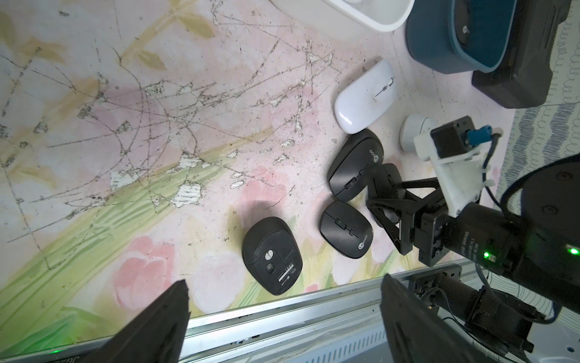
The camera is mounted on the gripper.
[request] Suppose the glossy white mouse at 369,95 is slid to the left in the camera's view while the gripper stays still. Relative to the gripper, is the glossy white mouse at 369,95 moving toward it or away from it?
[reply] Toward it.
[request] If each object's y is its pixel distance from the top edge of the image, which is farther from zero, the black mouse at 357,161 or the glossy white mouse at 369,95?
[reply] The black mouse.
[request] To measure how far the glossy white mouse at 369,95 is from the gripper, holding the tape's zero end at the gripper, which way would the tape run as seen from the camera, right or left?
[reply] Right.
